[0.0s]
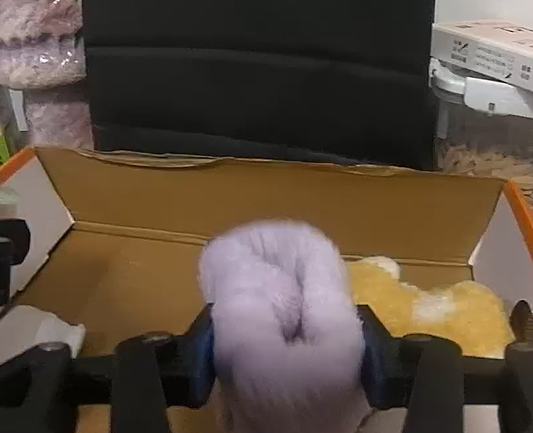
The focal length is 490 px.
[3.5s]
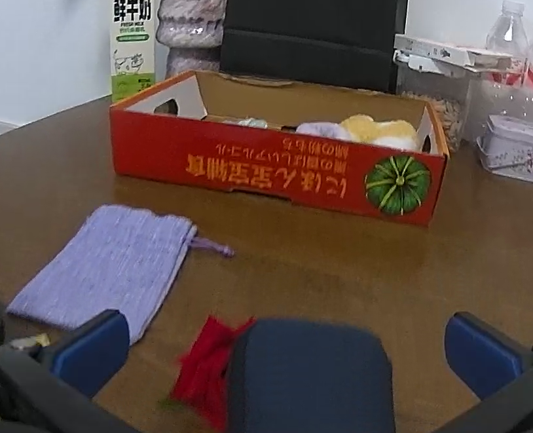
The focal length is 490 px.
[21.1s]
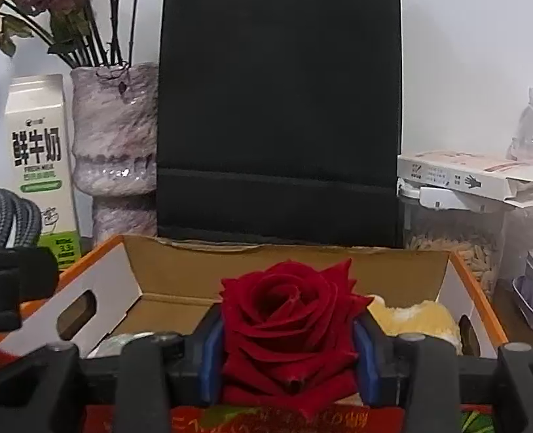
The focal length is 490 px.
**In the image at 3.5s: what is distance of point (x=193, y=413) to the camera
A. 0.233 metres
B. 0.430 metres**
A. 0.233 metres

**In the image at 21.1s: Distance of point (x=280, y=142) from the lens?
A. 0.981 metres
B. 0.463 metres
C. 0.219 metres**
B. 0.463 metres

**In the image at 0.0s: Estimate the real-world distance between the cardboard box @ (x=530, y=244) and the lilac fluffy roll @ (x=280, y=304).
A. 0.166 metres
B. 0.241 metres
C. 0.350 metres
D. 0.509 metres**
A. 0.166 metres

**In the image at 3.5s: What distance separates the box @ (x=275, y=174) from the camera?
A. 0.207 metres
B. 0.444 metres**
B. 0.444 metres

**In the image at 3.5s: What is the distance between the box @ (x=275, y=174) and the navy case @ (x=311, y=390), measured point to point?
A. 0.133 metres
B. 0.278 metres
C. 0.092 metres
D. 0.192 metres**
B. 0.278 metres

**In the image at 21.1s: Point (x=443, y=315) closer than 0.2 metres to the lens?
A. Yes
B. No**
B. No

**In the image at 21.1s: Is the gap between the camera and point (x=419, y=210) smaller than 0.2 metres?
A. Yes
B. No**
B. No

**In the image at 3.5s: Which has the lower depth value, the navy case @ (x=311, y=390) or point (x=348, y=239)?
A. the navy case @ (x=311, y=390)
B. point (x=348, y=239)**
A. the navy case @ (x=311, y=390)

